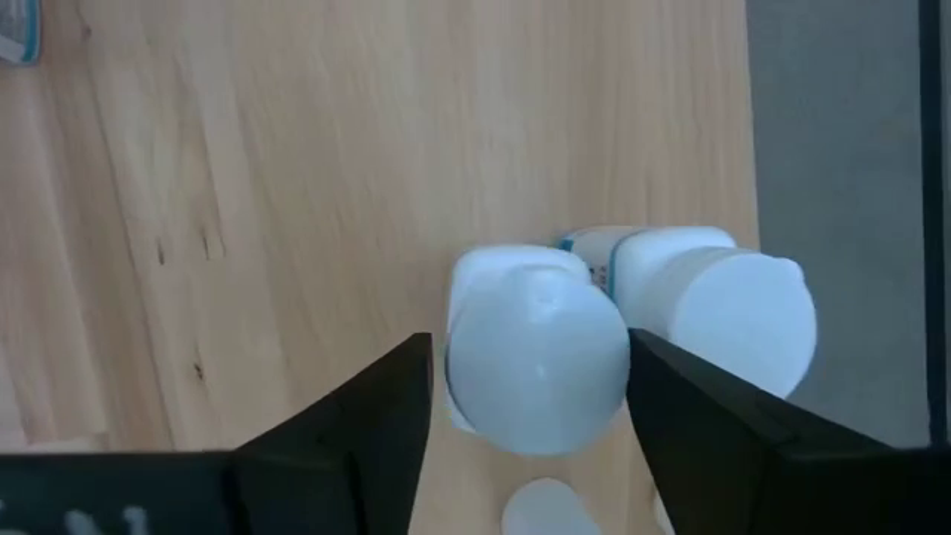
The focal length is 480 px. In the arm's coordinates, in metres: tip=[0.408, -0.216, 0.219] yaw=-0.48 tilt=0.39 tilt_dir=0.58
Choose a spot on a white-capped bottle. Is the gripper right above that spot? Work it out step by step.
White-capped bottle: pixel (531, 349)
Spot straight below the gripper: (526, 352)
Error right in the image ≈ -0.003 m
Error up in the image ≈ 0.003 m
Image right, in the arm's axes = (cos(yaw), sin(yaw)) = (cos(-0.48), sin(-0.48)) = (0.887, -0.462)
Image up, in the arm's axes = (-sin(yaw), cos(yaw)) = (0.462, 0.887)
Move = error right × image right + error up × image up = -0.003 × (0.887, -0.462) + 0.003 × (0.462, 0.887) = (-0.001, 0.004) m
New position = tip + move = (0.408, -0.216) + (-0.001, 0.004) = (0.407, -0.212) m
Distance to move = √((-0.001)² + 0.004²) = 0.004 m
Lined up (within 0.02 m)? 0.004 < 0.02, so yes
